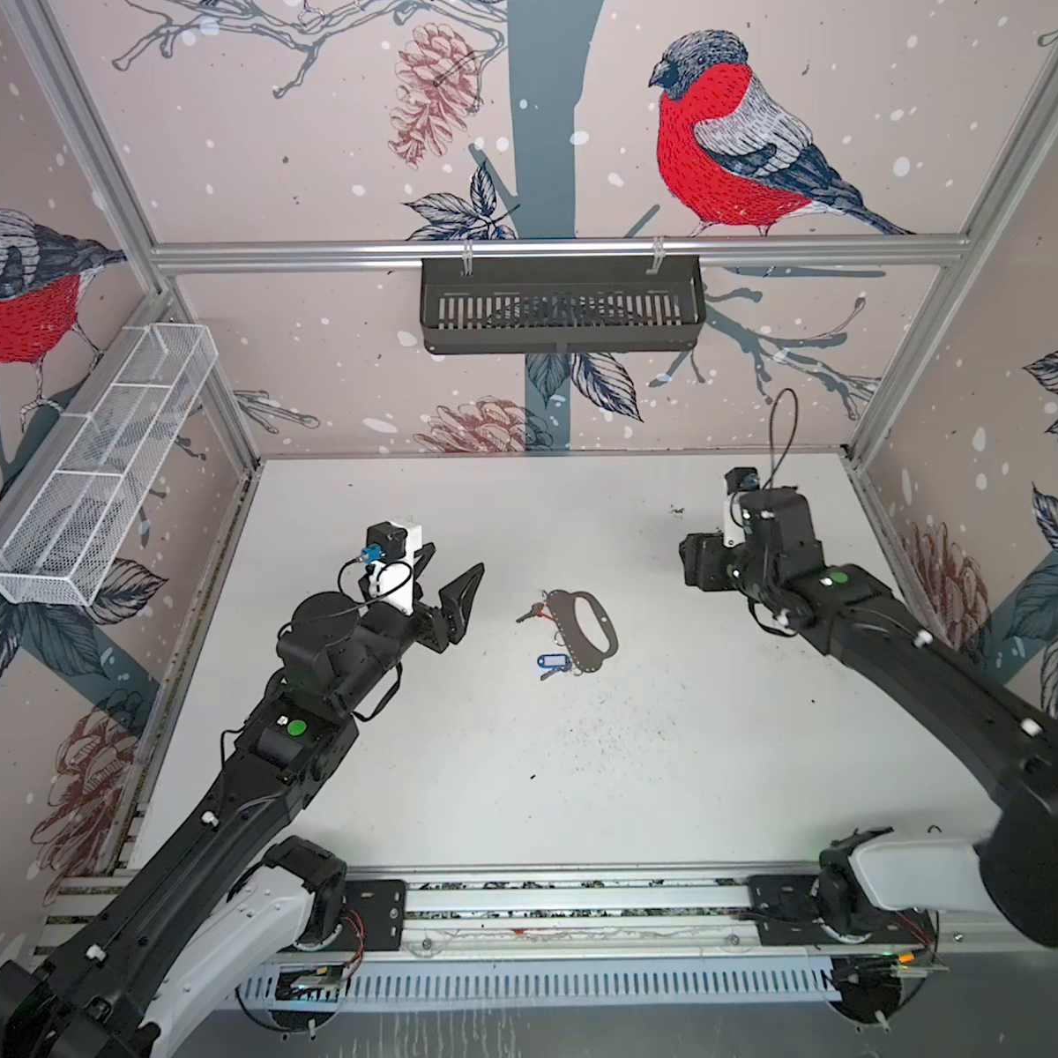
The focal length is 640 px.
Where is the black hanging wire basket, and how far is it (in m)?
(517, 305), 1.107 m
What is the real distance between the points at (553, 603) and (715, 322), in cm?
54.8
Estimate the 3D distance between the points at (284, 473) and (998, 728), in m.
1.163
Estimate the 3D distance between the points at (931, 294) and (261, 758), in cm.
113.6
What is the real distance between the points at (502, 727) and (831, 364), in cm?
84.6
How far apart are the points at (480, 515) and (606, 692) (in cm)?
39.3
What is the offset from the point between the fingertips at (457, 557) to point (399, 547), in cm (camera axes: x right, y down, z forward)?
-4.2, -1.8, -12.1
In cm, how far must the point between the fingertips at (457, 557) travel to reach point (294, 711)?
23.8
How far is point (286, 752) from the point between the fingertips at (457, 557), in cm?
27.1
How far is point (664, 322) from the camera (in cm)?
96.0
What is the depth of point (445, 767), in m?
0.869
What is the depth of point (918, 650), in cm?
52.0
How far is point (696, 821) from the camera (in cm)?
81.5
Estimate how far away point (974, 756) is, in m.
0.469
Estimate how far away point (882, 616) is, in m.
0.554
